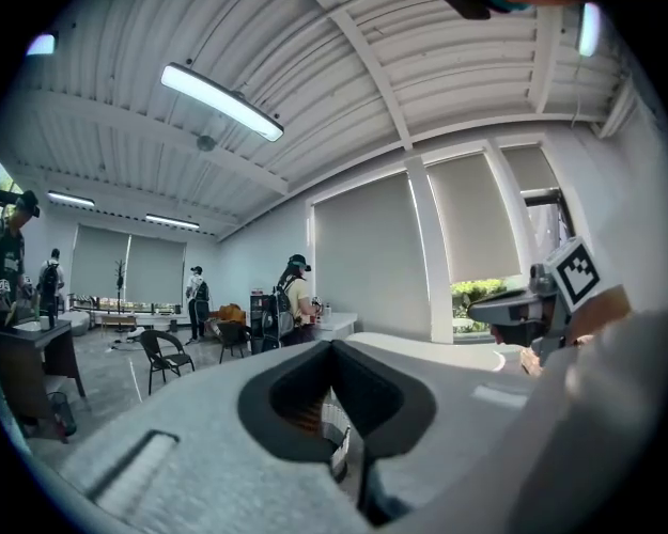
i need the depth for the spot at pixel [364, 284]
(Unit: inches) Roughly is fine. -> 80
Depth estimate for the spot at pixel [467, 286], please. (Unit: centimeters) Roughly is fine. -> 154
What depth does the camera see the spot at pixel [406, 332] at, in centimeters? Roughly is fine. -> 169
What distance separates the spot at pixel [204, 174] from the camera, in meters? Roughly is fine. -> 1.99
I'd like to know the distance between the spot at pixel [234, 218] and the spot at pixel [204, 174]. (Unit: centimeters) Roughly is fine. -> 170
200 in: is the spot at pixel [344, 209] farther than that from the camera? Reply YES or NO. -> NO
